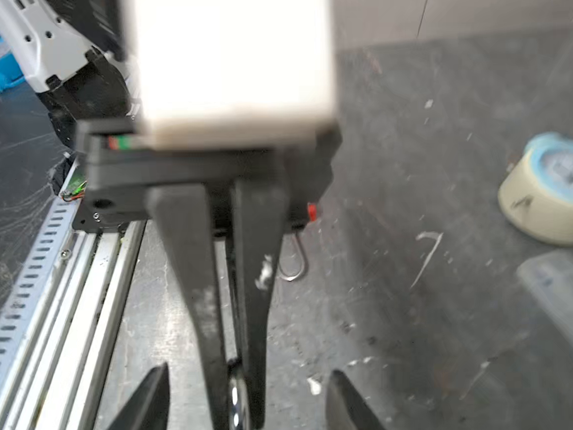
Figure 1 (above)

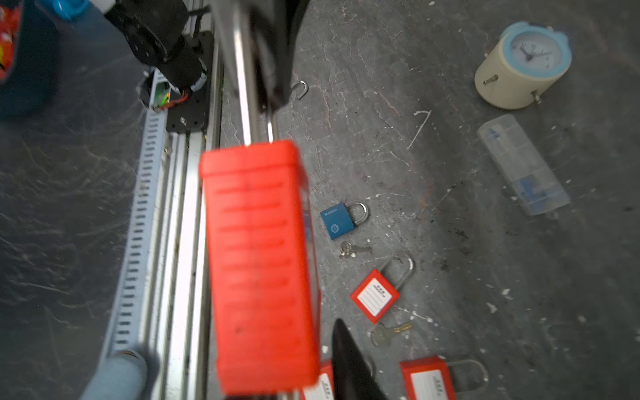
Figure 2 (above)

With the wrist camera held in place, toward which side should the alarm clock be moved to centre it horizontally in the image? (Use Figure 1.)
Left

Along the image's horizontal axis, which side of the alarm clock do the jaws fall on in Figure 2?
Left

